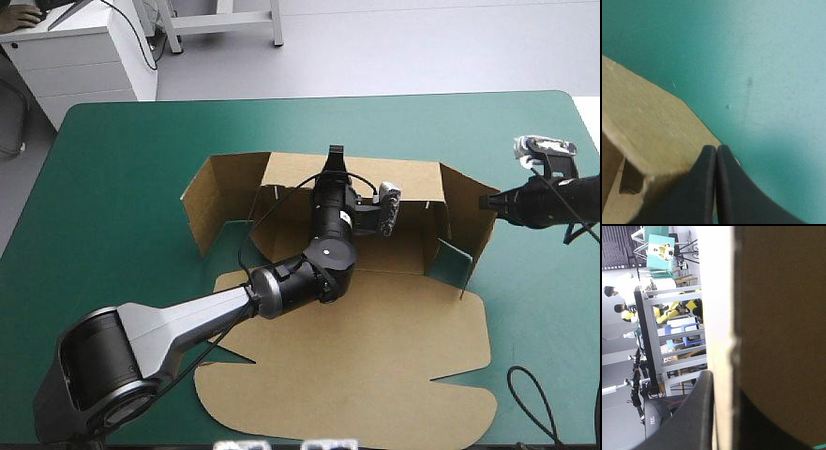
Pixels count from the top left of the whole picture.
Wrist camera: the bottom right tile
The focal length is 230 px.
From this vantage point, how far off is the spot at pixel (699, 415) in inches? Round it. 3 inches.
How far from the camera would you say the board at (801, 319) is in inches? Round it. 3 inches.
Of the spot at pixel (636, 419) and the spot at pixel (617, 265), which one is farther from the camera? The spot at pixel (617, 265).
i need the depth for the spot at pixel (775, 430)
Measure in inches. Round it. 3 inches.
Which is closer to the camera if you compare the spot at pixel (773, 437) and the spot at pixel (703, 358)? The spot at pixel (773, 437).
